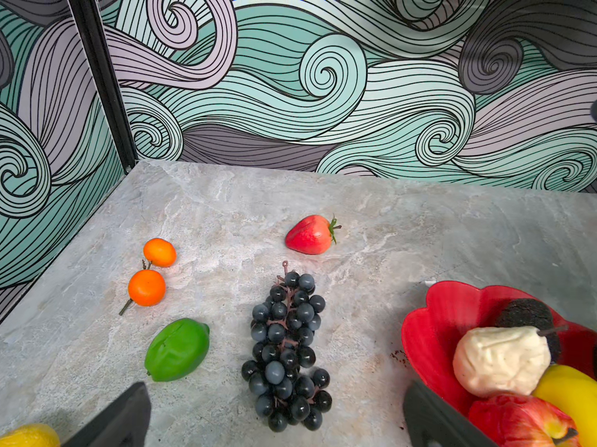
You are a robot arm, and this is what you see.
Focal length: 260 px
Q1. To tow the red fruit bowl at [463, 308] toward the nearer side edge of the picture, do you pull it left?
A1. no

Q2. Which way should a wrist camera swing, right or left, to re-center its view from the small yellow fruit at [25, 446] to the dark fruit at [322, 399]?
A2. right

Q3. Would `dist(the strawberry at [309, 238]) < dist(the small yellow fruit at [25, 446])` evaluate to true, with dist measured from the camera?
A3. no

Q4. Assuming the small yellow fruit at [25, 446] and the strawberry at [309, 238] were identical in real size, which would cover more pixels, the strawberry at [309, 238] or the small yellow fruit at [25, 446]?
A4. the small yellow fruit

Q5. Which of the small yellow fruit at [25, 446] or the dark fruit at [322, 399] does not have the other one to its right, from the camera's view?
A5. the dark fruit

